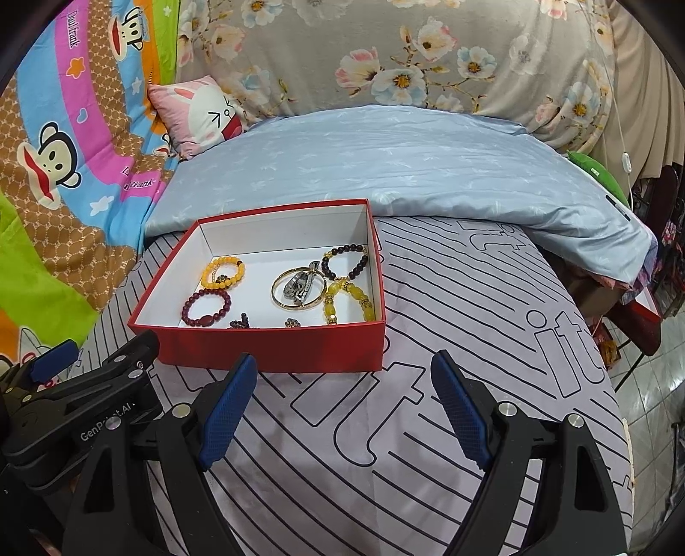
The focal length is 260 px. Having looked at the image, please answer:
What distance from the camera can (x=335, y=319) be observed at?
0.811 ft

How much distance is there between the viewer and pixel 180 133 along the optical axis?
2.195 feet

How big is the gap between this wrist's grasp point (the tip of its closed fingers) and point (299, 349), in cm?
6.8

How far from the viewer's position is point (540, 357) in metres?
0.195

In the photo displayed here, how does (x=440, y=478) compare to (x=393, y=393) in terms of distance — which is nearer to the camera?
(x=440, y=478)

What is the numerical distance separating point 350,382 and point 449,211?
28.7 cm

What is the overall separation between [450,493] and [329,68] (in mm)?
1195

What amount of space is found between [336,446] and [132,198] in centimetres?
62.0

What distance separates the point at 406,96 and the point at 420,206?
0.840 m

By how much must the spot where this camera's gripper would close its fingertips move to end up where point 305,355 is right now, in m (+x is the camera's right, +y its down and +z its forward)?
(-0.030, 0.014, 0.065)

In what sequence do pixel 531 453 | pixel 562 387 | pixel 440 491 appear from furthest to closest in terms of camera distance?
pixel 562 387 → pixel 440 491 → pixel 531 453

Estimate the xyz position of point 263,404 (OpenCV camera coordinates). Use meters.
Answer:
(-0.066, 0.096, 0.196)

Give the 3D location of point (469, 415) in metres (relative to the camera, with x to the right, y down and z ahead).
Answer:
(0.039, 0.040, 0.069)

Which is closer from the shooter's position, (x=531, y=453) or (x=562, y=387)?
(x=531, y=453)

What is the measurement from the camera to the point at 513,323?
8.96 inches

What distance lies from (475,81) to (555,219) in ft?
2.724

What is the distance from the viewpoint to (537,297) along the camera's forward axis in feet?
0.808

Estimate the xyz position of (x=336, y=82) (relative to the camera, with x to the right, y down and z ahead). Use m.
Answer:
(-0.029, -0.817, 0.826)

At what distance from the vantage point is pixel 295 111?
3.055 ft

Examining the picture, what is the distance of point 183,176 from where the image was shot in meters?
0.569

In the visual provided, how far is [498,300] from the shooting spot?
0.252 meters

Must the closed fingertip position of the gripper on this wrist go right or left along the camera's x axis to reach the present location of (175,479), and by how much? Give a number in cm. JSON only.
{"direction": "left", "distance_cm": 4.1}

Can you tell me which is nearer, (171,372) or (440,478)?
(440,478)

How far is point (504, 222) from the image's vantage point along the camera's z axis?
365mm

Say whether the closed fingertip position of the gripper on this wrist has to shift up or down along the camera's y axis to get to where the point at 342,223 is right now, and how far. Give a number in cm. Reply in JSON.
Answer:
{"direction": "up", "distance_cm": 11.6}

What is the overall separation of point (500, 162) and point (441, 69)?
0.594 meters

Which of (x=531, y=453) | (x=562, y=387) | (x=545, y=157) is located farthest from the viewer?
(x=545, y=157)
